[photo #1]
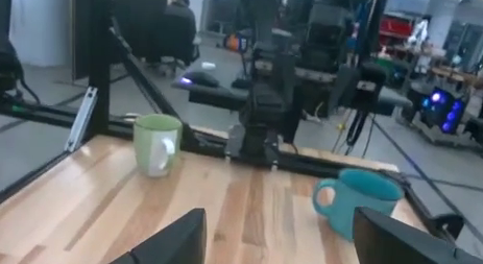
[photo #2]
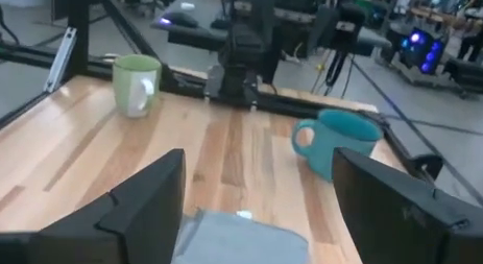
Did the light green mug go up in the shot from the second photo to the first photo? No.
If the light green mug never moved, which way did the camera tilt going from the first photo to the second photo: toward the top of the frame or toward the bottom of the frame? Toward the bottom of the frame.
